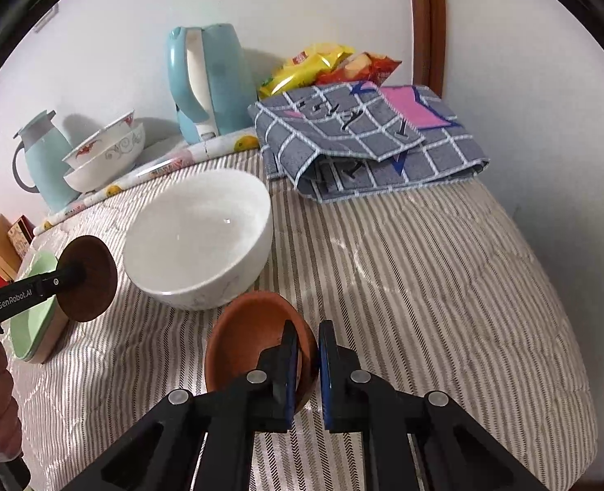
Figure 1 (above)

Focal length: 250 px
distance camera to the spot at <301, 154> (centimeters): 22
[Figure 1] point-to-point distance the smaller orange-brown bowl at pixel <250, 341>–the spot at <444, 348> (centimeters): 13
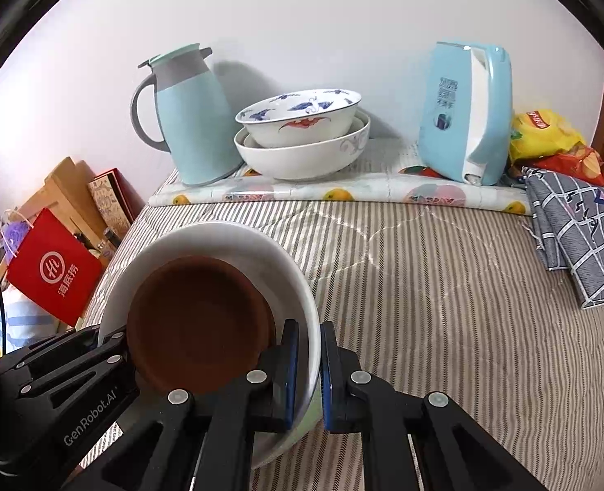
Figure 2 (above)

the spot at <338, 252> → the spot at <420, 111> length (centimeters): 32
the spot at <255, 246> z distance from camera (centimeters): 12
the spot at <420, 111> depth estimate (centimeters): 37
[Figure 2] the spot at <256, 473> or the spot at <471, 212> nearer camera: spot at <256, 473>
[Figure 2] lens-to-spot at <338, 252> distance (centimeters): 27
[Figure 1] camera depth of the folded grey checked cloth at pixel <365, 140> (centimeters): 27
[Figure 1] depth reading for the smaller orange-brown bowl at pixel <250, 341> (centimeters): 12
